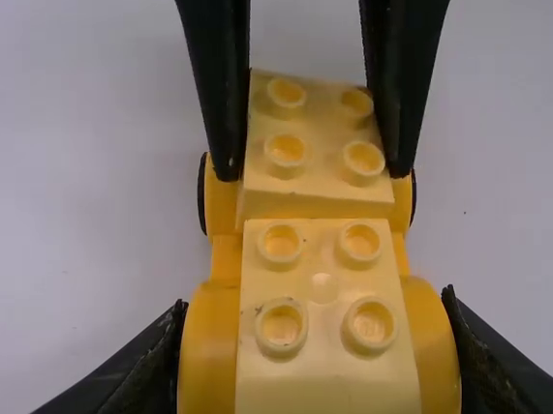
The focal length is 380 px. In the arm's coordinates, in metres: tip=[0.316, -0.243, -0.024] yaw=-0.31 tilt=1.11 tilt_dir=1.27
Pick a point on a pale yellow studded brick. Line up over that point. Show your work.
Pale yellow studded brick: at (322, 284)
Spot straight below the gripper: (303, 323)
Error right in the picture ≈ 0.004 m
Error up in the picture ≈ -0.001 m
Picture right, in the arm's axes = (cos(yaw), sin(yaw)) = (cos(-0.31), sin(-0.31)) = (0.952, -0.305)
Picture up, in the arm's axes = (-sin(yaw), cos(yaw)) = (0.305, 0.952)
Move = error right * picture right + error up * picture up = 0.004 * (0.952, -0.305) + (-0.001) * (0.305, 0.952) = (0.004, -0.002) m
Target = tip + move = (0.316, -0.243) + (0.004, -0.002) = (0.320, -0.245) m
Distance to move = sqrt(0.004^2 + (-0.002)^2) = 0.004 m
Lined up to begin with (within 0.02 m)? 0.004 < 0.02, so yes
